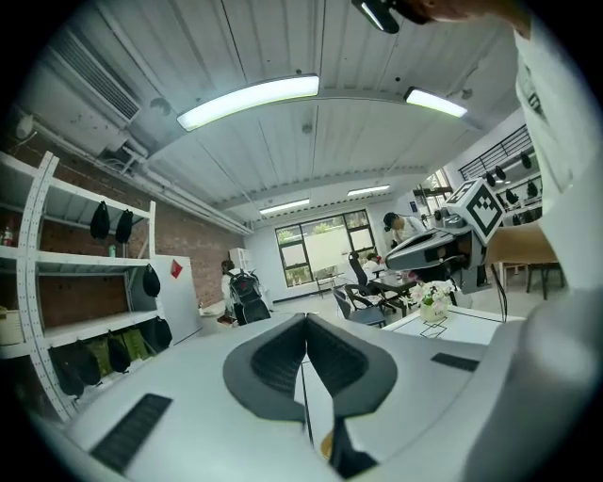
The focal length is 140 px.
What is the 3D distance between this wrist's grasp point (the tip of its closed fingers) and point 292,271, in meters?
4.638

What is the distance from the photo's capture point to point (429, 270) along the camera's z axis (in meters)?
0.206

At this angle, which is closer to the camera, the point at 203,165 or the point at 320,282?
the point at 203,165

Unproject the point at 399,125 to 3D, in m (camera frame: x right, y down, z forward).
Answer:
(1.594, -1.949, 1.727)

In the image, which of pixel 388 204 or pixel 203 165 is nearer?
pixel 203 165

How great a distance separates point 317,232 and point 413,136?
370.6 centimetres

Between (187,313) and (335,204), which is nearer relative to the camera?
(187,313)

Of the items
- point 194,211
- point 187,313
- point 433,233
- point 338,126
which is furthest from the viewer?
point 194,211

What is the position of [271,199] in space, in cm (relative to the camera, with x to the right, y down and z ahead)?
(-82.6, -108.5, 351.4)

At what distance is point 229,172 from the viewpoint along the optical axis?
2238mm

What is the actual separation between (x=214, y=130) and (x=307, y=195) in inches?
109.54

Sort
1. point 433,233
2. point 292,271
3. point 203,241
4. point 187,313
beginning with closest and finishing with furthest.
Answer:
point 433,233, point 187,313, point 203,241, point 292,271

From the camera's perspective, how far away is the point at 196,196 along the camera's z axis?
8.390ft

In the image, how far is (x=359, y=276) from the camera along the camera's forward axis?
249.6 cm

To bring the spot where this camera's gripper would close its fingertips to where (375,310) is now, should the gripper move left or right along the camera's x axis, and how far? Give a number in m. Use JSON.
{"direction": "right", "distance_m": 0.890}

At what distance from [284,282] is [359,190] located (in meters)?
3.590

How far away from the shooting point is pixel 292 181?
3059 mm

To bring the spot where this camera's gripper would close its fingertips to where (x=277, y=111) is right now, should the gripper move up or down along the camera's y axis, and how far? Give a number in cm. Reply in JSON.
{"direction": "up", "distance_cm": 163.5}

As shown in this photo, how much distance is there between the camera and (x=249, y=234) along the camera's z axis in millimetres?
4721

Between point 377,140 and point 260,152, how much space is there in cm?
207.2

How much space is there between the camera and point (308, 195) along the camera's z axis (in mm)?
3842

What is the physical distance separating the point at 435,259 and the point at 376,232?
527.7 cm

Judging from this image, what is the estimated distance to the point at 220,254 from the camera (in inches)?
129.78

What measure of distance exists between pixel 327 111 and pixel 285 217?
11.643 ft

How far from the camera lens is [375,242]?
479.8 cm

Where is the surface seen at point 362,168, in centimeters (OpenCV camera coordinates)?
(137.0, -173.2, 300.1)

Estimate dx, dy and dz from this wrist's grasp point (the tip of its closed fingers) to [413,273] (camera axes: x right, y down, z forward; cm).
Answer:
(19.1, 0.6, 11.0)
